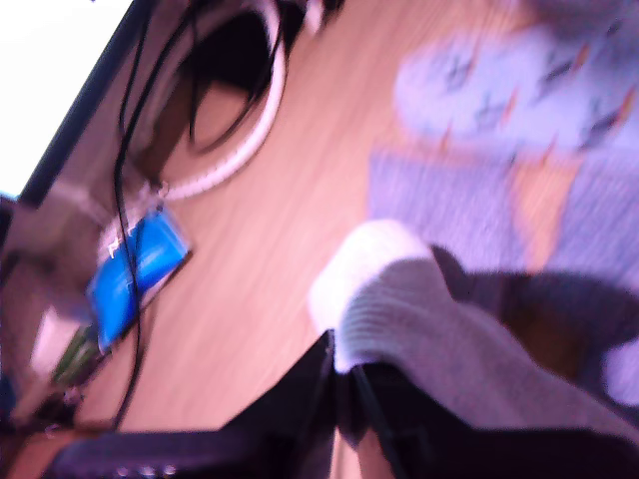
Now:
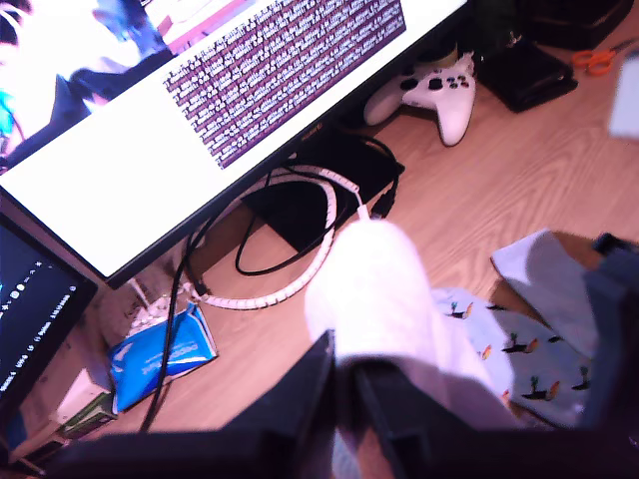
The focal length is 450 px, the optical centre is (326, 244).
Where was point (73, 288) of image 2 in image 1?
out of view
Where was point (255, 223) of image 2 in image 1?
[198, 89]
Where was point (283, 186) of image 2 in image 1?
[214, 32]
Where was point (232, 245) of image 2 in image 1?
[182, 127]
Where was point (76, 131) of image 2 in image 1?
out of view
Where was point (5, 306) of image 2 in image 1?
out of view
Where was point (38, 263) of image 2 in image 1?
out of view
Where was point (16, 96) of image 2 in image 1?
out of view
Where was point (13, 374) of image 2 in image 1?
out of view
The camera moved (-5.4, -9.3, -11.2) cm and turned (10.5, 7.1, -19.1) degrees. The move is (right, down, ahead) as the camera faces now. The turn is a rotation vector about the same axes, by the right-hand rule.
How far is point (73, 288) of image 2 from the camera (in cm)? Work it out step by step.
Same point in image 1: out of view, so can't triangulate
Estimated depth ≈ 42.2 cm
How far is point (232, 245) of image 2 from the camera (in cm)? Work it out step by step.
Same point in image 1: (182, 127)
Lens distortion: small
With the camera's turn undone = (182, 127) rotated by (-10.5, -7.1, 19.1) degrees = (160, 158)
Disparity in y = 158 − 245 = -87 px
Pixels from centre = 158 − 244 = -86 px
Depth = (focal length × move down − pixels from centre × move ahead) ÷ disparity = (450 × (-9.3) − (-86) × (-11.2)) ÷ (-87) = (-4185 − 963.2) ÷ (-87) = -5148.2 ÷ (-87) = 59.2 cm
